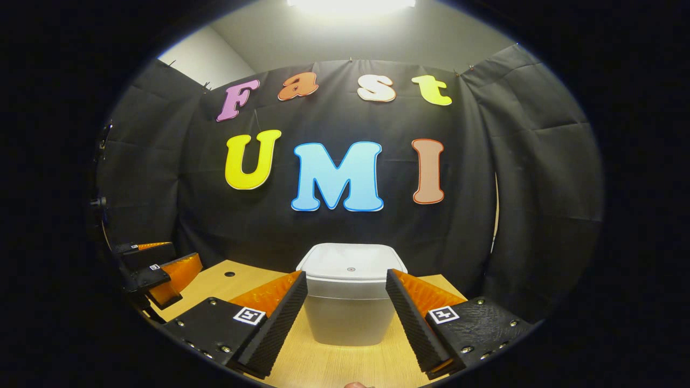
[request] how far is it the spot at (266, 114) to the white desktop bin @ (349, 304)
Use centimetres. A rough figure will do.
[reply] 86 centimetres
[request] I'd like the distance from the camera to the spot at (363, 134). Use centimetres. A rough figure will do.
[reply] 62 centimetres
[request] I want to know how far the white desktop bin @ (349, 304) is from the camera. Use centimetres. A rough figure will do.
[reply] 23 centimetres
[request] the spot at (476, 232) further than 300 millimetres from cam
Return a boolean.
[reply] true
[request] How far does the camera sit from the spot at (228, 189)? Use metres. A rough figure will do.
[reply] 0.64 metres
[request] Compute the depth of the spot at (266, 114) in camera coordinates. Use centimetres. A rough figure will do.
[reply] 65 centimetres
